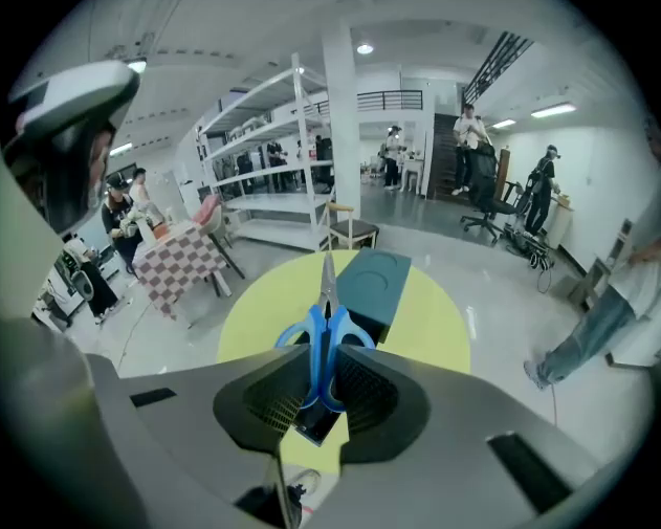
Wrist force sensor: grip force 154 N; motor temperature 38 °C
### Depth to the point at (369,204), please. Answer in a sentence.
The estimated depth of the point at (369,204) from the camera is 2.45 m.

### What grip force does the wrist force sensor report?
154 N

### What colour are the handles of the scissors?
The handles of the scissors are blue.

### Find which of the point at (402,239) and the point at (403,318) lies farther from the camera. Answer in a sentence.
Between the point at (402,239) and the point at (403,318), the greater distance from the camera belongs to the point at (402,239).

### From this vantage point, how far off is the point at (206,138)? Answer in a sentence.
The photo places the point at (206,138) at a depth of 3.25 m.

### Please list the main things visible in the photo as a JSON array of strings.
["scissors", "gripper", "round table", "box", "shelving unit", "checkered tablecloth", "office chair", "stool", "pillar", "people"]

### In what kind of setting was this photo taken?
A large indoor workspace

